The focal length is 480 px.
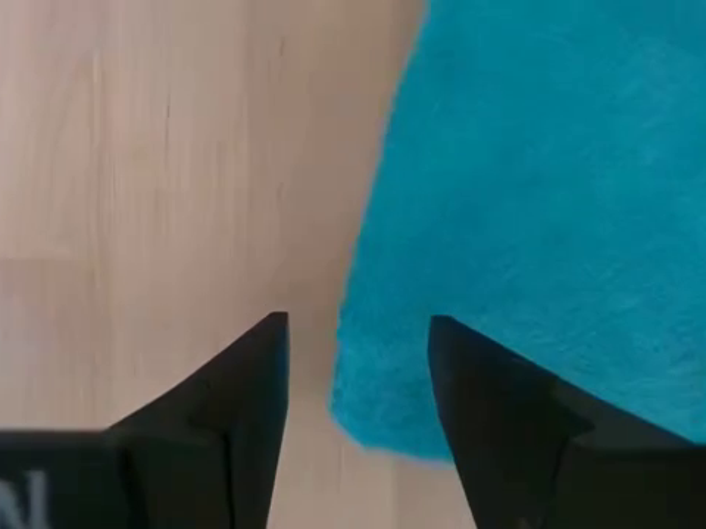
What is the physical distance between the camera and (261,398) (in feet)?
0.272

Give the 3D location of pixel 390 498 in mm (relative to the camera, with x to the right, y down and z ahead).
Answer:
(11, 74, 151)

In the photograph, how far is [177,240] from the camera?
15.0 centimetres

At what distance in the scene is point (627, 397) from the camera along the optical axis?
14.7 cm

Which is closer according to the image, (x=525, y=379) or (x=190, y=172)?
(x=525, y=379)

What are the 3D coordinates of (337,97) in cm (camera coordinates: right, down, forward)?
(-0.5, -5.2, 15.0)

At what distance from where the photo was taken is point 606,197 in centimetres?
14.7

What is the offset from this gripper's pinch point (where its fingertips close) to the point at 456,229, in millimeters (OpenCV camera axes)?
(30, -29, 37)

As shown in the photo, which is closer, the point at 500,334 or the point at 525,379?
the point at 525,379

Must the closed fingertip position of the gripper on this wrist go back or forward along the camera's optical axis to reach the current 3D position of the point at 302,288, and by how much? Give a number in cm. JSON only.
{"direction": "forward", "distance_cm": 4.1}

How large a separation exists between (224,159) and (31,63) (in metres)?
0.074

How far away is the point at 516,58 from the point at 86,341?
0.162 metres

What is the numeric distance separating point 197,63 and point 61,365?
0.109m

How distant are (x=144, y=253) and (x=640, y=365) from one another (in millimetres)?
156

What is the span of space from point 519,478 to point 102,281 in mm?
135

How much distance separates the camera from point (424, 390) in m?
0.147

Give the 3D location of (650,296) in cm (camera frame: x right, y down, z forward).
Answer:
(8.7, 0.9, 14.8)

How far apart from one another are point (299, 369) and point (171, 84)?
0.330 feet

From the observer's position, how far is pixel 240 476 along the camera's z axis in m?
0.072

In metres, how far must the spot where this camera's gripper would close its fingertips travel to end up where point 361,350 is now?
0.039

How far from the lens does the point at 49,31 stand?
15.0 centimetres

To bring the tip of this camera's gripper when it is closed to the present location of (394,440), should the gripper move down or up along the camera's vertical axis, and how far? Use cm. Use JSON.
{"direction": "down", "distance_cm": 3.5}

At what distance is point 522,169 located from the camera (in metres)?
0.147

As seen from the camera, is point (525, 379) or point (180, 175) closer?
point (525, 379)

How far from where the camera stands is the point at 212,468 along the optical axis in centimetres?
5.8
